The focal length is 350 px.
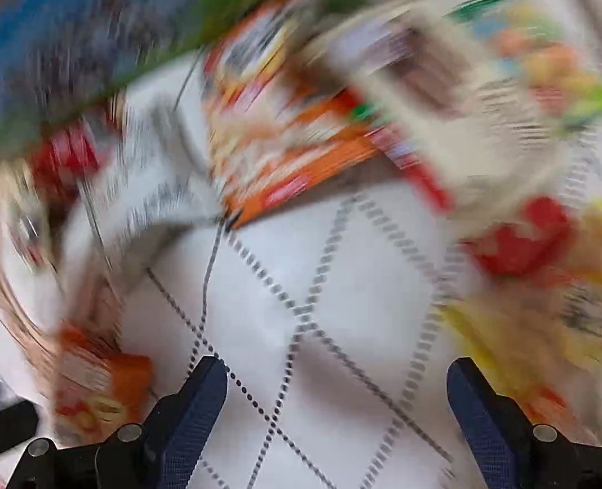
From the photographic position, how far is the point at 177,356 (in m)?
0.156

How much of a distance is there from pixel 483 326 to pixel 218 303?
0.112 metres

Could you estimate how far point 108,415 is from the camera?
15.1cm

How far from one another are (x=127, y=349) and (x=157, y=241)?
0.061m

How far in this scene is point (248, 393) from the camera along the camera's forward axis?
5.65 inches

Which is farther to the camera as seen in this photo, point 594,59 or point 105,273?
point 105,273

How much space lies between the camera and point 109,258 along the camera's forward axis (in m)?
0.171

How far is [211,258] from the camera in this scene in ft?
0.504

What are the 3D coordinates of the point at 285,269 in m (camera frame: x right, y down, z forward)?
(-0.006, 0.010, 0.145)

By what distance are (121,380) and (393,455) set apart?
0.138 meters

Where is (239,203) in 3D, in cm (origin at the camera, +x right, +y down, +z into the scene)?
(-2.7, -1.8, 14.9)

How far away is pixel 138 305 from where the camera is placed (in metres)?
0.164

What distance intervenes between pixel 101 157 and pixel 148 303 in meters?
0.097

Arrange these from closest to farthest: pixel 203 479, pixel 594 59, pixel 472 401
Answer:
pixel 472 401
pixel 594 59
pixel 203 479

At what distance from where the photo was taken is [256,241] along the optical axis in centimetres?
15.0

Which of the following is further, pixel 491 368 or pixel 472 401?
pixel 491 368

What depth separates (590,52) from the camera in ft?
0.345

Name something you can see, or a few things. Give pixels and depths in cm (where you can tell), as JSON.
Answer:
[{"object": "box", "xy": [141, 16]}, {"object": "yellow packet", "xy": [580, 303]}, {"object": "orange packet", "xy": [101, 383], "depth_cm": 15.5}]
